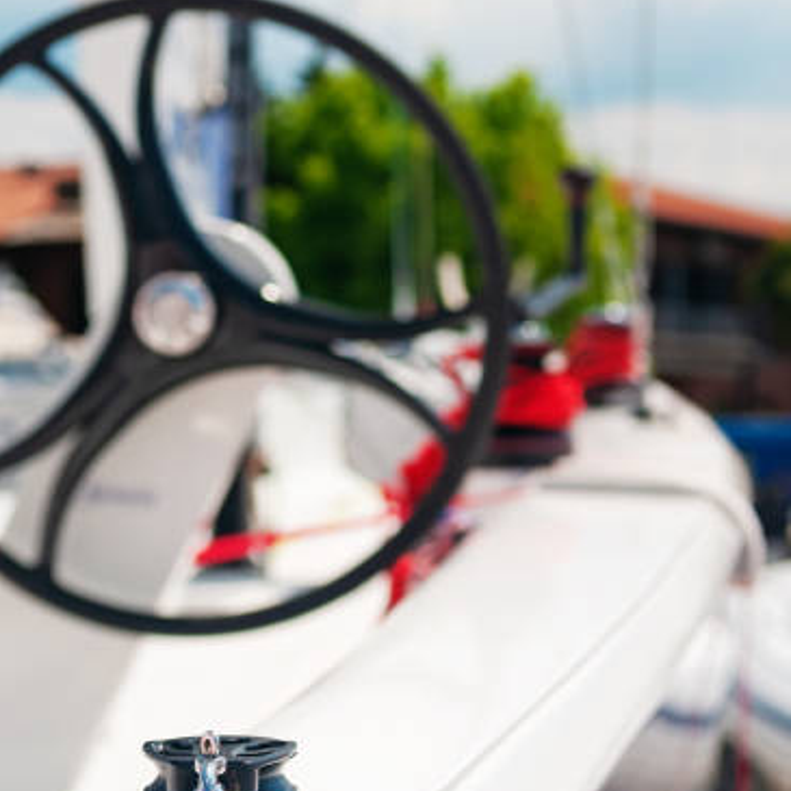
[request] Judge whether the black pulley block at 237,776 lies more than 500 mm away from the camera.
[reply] Yes.
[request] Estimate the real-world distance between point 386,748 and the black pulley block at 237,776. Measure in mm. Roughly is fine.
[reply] Roughly 72 mm in a straight line.
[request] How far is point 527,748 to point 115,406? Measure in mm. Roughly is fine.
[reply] That's roughly 268 mm.
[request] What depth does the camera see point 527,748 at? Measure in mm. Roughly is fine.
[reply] It's roughly 1177 mm from the lens.
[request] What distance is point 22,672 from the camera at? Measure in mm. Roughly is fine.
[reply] Roughly 1257 mm from the viewpoint.
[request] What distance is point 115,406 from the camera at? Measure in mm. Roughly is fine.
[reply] Estimated at 1263 mm.
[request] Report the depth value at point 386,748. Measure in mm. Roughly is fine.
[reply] About 1171 mm from the camera.
